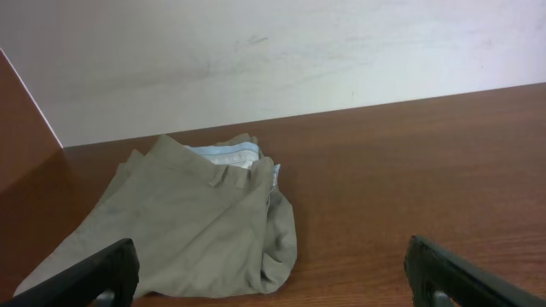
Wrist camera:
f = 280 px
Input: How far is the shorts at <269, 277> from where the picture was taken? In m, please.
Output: 0.254 meters.
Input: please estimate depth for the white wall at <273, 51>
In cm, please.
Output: 56.2 centimeters.
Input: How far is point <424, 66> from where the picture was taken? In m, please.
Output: 0.573 meters.
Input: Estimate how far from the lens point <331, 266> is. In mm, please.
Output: 283 millimeters.
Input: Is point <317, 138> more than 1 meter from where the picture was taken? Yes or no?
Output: No.
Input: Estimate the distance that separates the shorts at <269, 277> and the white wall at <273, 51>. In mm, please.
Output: 446 millimeters.
